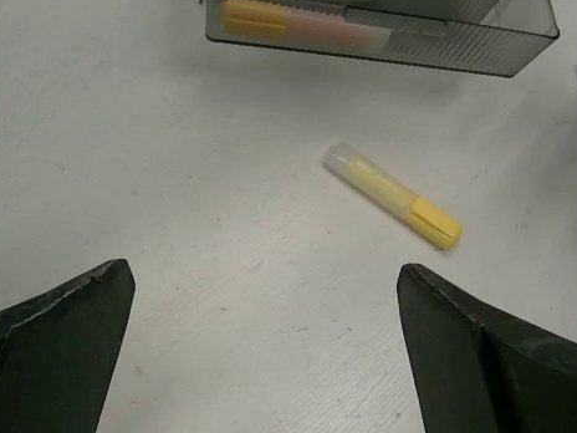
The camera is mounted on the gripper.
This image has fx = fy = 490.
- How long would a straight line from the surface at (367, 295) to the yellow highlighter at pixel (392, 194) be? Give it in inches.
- 3.1 inches
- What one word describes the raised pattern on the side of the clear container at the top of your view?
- Ridged
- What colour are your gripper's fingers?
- Black
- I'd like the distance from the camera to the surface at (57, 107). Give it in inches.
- 13.9 inches
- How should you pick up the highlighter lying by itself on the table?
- Grip gently across its barrel
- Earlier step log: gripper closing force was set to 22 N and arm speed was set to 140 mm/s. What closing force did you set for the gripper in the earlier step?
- The gripper closing force was set to 22 N.
